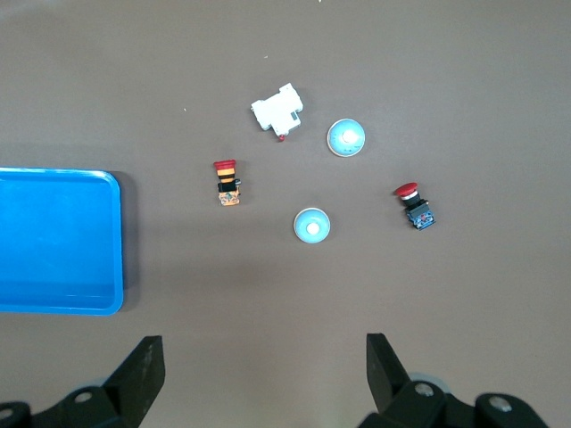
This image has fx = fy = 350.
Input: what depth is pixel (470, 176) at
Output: 604 millimeters
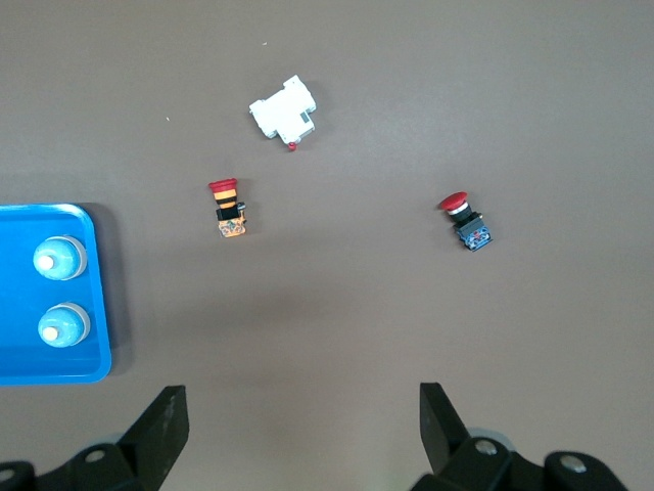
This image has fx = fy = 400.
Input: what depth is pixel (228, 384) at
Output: 606 millimeters
